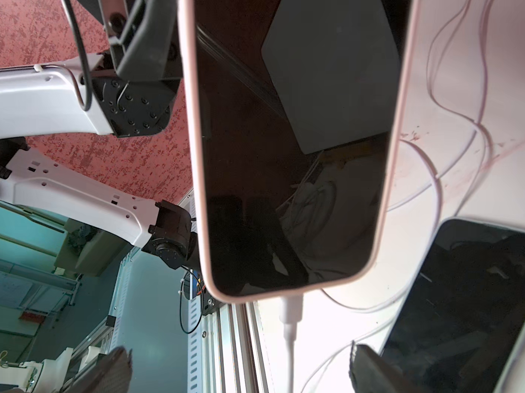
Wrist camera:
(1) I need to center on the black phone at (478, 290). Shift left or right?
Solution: right
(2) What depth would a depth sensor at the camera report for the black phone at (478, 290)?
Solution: 19.5 cm
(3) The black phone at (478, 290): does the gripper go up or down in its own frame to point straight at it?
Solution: down
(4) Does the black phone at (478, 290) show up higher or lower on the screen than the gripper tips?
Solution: higher
